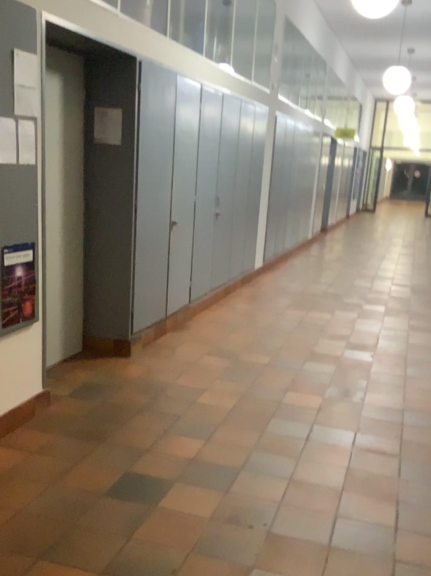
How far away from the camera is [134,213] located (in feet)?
15.6

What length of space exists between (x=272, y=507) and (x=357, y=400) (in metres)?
1.59

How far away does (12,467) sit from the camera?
3.01m

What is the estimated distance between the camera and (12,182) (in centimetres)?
322

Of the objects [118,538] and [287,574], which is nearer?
[287,574]

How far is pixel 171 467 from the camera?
3.15 metres

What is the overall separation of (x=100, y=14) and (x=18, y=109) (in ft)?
3.50

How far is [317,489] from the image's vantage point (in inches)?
119

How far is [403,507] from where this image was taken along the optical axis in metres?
2.90

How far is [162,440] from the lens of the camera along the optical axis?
3.46 meters

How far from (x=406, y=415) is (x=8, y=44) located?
306cm

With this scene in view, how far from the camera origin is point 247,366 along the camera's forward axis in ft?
15.7

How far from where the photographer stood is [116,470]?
10.1 feet

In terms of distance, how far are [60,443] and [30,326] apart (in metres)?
0.66

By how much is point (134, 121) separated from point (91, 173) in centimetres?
50

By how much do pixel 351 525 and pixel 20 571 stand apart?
136 centimetres

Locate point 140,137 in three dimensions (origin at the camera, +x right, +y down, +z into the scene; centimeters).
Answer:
(-54, -108, 469)

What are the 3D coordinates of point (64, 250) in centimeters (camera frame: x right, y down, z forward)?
(-107, -27, 462)

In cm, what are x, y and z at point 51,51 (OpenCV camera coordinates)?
(-104, -150, 421)
